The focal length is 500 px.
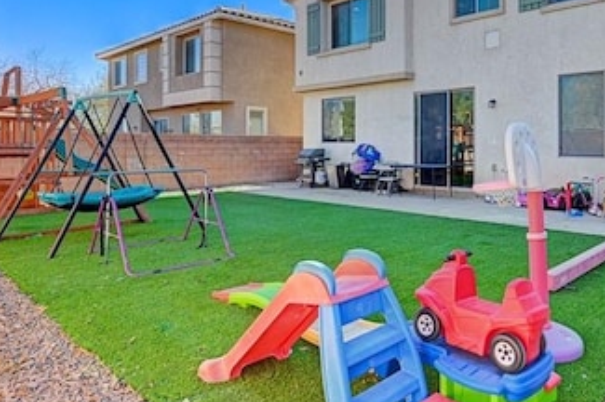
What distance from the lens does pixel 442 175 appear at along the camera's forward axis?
11.1 meters

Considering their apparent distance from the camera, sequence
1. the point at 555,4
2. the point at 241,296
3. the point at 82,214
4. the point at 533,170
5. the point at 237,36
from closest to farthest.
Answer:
1. the point at 533,170
2. the point at 241,296
3. the point at 555,4
4. the point at 82,214
5. the point at 237,36

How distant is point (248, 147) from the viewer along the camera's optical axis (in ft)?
49.7

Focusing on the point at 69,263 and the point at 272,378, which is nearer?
the point at 272,378

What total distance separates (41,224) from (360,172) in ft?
21.3

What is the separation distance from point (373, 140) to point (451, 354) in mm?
10452

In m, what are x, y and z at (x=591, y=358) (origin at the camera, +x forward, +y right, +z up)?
(2.81, 1.72, -0.94)

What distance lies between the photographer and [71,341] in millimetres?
3847

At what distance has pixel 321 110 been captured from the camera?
560 inches

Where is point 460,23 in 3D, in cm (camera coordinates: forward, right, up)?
(1006, 346, 390)

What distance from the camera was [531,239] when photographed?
267 centimetres

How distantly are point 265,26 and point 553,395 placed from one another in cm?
1679

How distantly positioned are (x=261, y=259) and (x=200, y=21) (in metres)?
13.7

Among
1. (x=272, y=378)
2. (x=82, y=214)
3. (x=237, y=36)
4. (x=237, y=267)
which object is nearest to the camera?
(x=272, y=378)

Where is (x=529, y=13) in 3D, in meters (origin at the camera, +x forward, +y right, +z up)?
(8.78, 4.47, 3.69)

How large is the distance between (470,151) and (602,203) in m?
3.22

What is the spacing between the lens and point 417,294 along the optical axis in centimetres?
263

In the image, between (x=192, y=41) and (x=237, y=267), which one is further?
(x=192, y=41)

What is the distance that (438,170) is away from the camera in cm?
1117

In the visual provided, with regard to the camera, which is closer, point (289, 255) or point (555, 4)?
point (289, 255)

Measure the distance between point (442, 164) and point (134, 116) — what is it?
53.3 ft

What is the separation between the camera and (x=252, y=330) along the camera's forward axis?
277 cm

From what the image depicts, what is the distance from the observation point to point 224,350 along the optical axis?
134 inches
